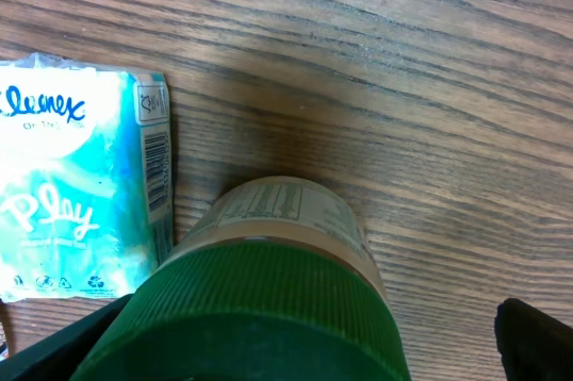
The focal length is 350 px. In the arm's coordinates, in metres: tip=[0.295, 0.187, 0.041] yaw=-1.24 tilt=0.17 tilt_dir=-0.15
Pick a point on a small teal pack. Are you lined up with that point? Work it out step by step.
Small teal pack: at (82, 134)
Spot straight below the gripper: (322, 241)
Error right in the picture ≈ -0.072 m
Error up in the picture ≈ 0.047 m
Picture right, in the arm's axes = (cos(yaw), sin(yaw)) = (cos(-1.24), sin(-1.24)) = (0.325, -0.946)
Picture up, in the arm's axes = (-sin(yaw), cos(yaw)) = (0.946, 0.325)
Move = error right * picture right + error up * picture up = -0.072 * (0.325, -0.946) + 0.047 * (0.946, 0.325) = (0.021, 0.083) m
New position = tip + move = (0.295, 0.187) + (0.021, 0.083) = (0.316, 0.270) m
Length of the move = sqrt(0.021^2 + 0.083^2) = 0.086 m
Lined up (within 0.02 m)? 0.086 >= 0.02, so no
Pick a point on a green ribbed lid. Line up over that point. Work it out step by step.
Green ribbed lid: at (252, 312)
Spot straight below the gripper: (322, 241)
Error right in the picture ≈ -0.016 m
Error up in the picture ≈ 0.024 m, after correcting for the viewing angle (in raw pixels, the point is below the landing spot)
Picture right, in the arm's axes = (cos(yaw), sin(yaw)) = (cos(-1.24), sin(-1.24)) = (0.325, -0.946)
Picture up, in the arm's axes = (-sin(yaw), cos(yaw)) = (0.946, 0.325)
Move = error right * picture right + error up * picture up = -0.016 * (0.325, -0.946) + 0.024 * (0.946, 0.325) = (0.018, 0.023) m
New position = tip + move = (0.295, 0.187) + (0.018, 0.023) = (0.313, 0.210) m
Length of the move = sqrt(0.018^2 + 0.023^2) = 0.029 m
Already lined up (within 0.02 m)? 0.029 >= 0.02, so no
